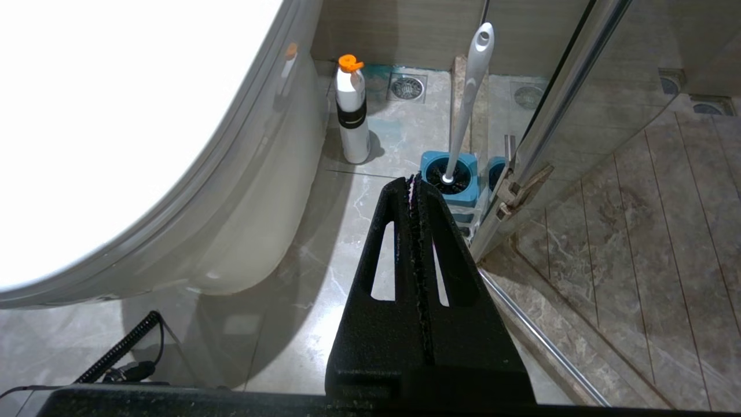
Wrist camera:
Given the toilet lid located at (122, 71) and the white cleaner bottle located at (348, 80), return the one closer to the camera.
Of the two, the toilet lid located at (122, 71) and the white cleaner bottle located at (348, 80), the one nearest the camera is the toilet lid.
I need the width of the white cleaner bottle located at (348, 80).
From the image, the width of the white cleaner bottle located at (348, 80) is estimated at 53 millimeters.
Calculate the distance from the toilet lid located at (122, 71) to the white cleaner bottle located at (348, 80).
Taking depth into account, the toilet lid located at (122, 71) and the white cleaner bottle located at (348, 80) are 335 millimeters apart.
